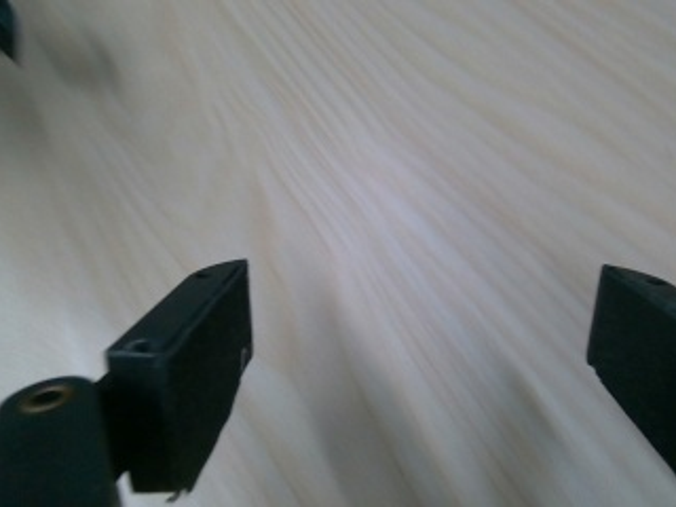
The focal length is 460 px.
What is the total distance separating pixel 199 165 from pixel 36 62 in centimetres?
10.1

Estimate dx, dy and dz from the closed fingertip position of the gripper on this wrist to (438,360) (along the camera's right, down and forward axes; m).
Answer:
(0.011, 0.024, 0.017)

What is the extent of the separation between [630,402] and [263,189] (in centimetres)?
12.5

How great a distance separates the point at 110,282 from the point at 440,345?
0.104 meters

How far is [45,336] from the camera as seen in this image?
0.468ft

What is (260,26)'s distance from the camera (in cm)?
20.7

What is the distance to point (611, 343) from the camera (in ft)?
0.279

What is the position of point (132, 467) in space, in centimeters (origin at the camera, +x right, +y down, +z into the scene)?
(-2.8, 3.0, 6.6)

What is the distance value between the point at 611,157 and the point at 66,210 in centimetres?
19.3

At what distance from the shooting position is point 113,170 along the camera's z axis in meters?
0.173

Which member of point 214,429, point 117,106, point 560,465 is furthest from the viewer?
point 117,106

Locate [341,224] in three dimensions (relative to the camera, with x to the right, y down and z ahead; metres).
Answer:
(0.001, -0.009, 0.153)

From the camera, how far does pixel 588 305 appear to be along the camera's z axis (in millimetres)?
132

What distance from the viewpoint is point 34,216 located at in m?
0.165

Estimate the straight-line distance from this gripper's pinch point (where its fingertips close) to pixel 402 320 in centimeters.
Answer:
2.7

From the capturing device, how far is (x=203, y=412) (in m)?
0.073

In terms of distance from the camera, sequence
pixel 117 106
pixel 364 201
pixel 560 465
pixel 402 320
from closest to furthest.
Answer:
pixel 560 465
pixel 402 320
pixel 364 201
pixel 117 106

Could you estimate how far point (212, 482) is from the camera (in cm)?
11.9

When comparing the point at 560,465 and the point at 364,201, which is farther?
the point at 364,201

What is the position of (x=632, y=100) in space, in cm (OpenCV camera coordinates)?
(11.5, -6.0, 16.9)

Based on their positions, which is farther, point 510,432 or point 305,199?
point 305,199

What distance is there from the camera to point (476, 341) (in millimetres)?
130

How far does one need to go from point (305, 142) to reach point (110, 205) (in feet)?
0.233

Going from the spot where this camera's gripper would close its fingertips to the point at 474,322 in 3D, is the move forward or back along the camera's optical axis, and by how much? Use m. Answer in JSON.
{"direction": "forward", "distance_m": 0.022}

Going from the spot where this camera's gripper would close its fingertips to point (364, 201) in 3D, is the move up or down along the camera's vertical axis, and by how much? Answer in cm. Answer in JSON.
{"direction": "up", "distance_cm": 2.4}

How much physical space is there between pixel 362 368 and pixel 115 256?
0.289 ft

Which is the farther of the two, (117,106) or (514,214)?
(117,106)
